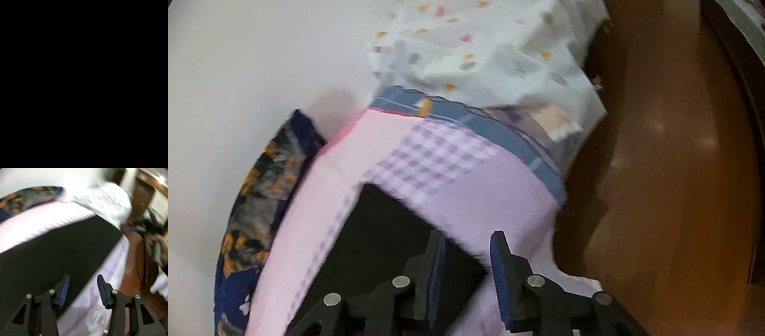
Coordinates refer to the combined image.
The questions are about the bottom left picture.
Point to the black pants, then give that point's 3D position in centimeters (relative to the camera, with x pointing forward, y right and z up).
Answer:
(46, 250), at (18.7, -9.5, 0.4)

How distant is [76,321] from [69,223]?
31.2 centimetres

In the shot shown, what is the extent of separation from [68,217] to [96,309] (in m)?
0.353

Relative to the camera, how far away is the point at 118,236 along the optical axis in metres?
0.318

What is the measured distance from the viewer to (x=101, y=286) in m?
0.090

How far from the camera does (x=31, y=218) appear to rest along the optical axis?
27.2 cm

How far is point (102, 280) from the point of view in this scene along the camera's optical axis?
0.097m

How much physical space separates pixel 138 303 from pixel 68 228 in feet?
0.917

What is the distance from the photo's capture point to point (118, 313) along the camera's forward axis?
44 millimetres

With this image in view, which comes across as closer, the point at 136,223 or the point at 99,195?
the point at 136,223

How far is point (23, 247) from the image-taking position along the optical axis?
0.174 meters

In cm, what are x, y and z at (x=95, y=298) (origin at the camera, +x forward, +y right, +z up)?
(14.1, 2.4, -9.5)

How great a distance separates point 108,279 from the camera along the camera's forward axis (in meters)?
0.177

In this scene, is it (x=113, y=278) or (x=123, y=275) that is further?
(x=123, y=275)

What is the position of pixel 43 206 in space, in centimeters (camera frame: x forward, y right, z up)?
(36.9, -23.6, 26.9)

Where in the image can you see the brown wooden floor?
[131, 271]

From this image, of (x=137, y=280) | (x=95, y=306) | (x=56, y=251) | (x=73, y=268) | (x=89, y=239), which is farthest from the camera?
(x=137, y=280)

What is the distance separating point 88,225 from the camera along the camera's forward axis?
1.031 feet

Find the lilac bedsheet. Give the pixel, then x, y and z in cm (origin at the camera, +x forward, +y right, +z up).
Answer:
(105, 271), at (18.9, 5.4, -4.8)

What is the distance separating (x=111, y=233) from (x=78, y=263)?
209 mm
